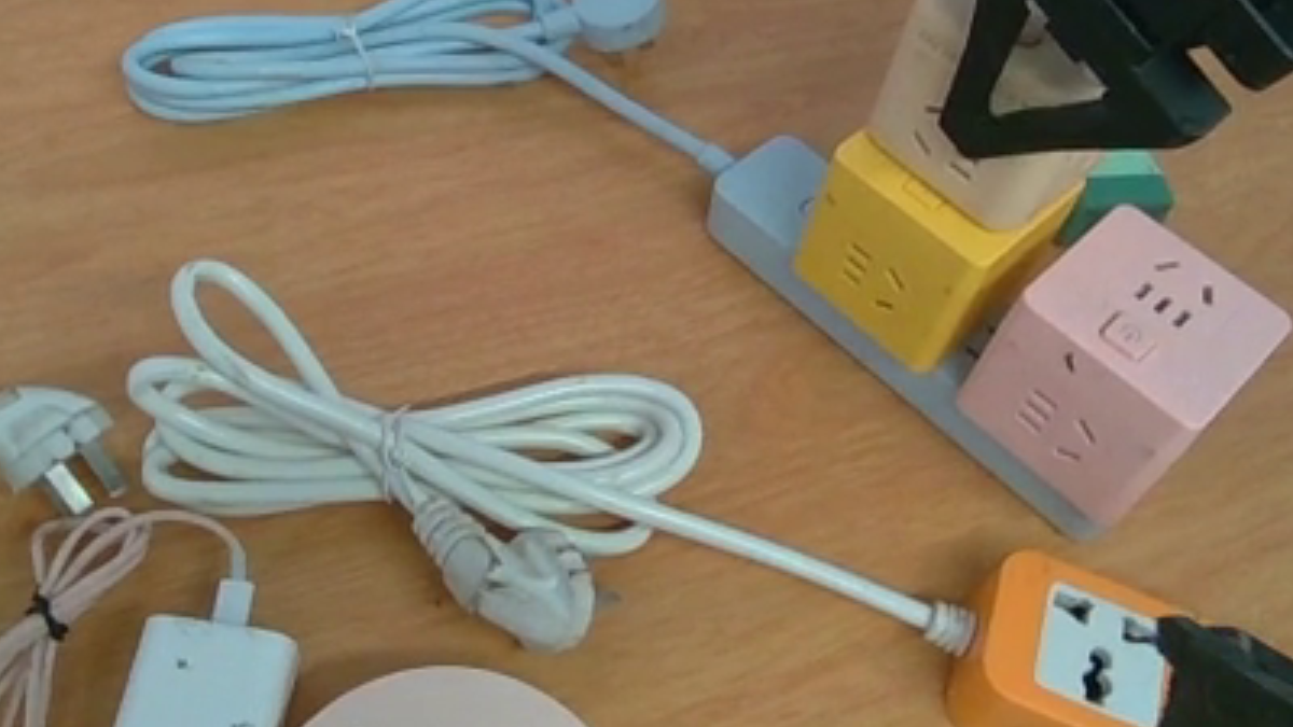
Input: From the middle of the image, which direction, right or left, should a sideways sweep go so that it reaches the border having never met the beige cube plug?
Output: Left.
Input: Suppose the yellow cube seen at (890, 253) stays put and the pink socket cube seen at (1136, 334) is blown away from it. Would the pink socket cube seen at (1136, 334) drift to the right in the photo?
Output: Yes.
Input: Imagine a barrier running down the right edge of the frame. Which would be nearer to it sideways, the yellow cube seen at (890, 253) or the pink socket cube seen at (1136, 334)?
Output: The pink socket cube.
